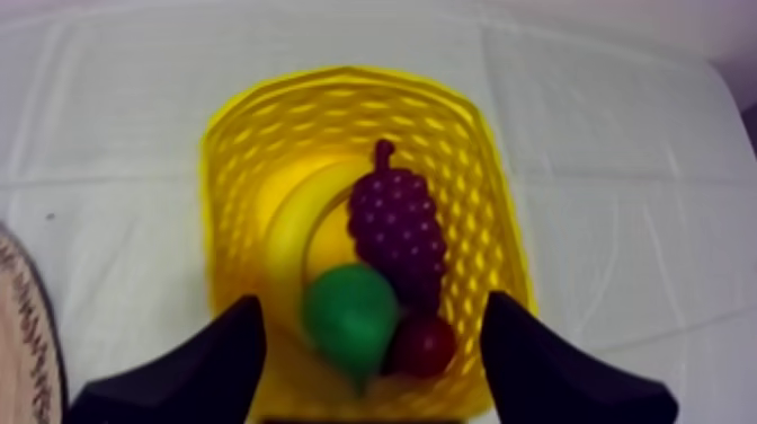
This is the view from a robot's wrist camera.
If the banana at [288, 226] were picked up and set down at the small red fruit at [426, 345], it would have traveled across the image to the right.
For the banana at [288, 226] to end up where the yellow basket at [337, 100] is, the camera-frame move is 1.4 inches to the right, 3.2 inches up and 0.9 inches back.
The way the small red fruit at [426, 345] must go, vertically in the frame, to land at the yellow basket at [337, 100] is up.
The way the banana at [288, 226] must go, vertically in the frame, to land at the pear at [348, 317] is down.
